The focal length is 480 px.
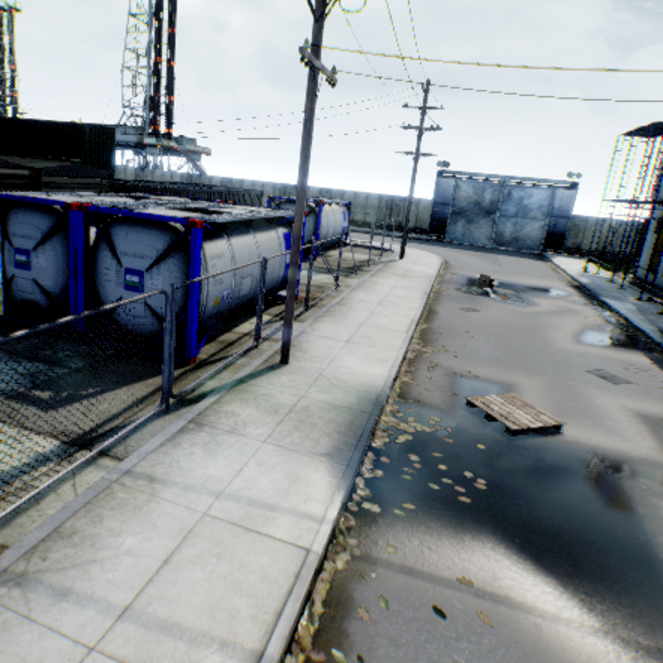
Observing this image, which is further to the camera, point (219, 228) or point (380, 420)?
point (219, 228)

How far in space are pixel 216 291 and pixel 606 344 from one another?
13.1 m

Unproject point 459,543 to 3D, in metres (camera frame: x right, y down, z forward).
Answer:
(1.58, 2.64, 6.36)

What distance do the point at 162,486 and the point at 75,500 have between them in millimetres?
1023

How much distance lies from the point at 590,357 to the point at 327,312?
25.7 feet

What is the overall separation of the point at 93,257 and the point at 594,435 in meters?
11.0

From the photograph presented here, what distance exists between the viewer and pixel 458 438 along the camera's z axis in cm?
898

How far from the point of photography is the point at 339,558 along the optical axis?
227 inches

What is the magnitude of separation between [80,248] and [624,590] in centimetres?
1082

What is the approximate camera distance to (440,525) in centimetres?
663

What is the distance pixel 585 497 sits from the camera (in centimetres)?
778

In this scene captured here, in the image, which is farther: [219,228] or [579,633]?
[219,228]

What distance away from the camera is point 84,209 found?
9690 mm

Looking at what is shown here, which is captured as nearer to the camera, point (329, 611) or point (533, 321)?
point (329, 611)

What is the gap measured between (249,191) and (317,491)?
26.4 m

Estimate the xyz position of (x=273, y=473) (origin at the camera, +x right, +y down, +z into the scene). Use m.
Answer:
(-0.84, 1.97, 6.83)

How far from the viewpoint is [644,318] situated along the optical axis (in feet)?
66.5

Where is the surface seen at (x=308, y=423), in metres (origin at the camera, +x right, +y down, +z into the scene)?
(-0.43, 1.55, 8.31)

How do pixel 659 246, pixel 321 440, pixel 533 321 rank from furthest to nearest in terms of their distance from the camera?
pixel 659 246 → pixel 533 321 → pixel 321 440

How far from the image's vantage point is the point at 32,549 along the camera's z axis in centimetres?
495

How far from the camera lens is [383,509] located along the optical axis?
6.77 metres

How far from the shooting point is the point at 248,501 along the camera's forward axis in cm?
618

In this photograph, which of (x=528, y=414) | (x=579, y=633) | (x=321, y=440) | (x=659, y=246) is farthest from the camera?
(x=659, y=246)
